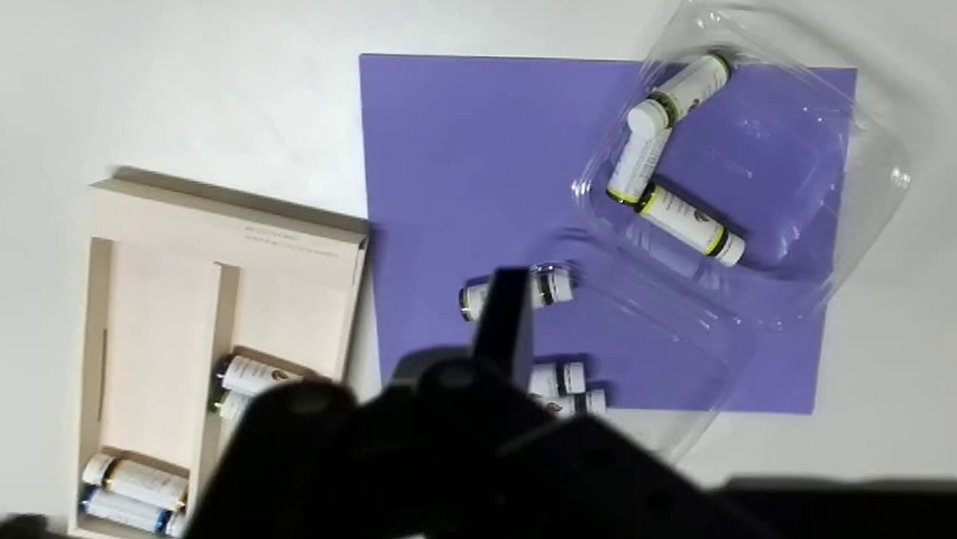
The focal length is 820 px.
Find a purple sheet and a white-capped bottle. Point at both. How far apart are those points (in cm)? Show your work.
Purple sheet: at (486, 126), depth ≈ 55.6 cm
White-capped bottle: at (127, 477), depth ≈ 60.9 cm
Offset in the image plane ≈ 37.3 cm
Depth offset = 60.9 − 55.6 = 5.3 cm
Straight-line distance = √(offset in the image plane² + depth offset²) = √(37.3² + 5.3²) = 37.7 cm
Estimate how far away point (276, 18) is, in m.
0.532
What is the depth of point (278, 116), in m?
0.552
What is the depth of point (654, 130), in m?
0.491
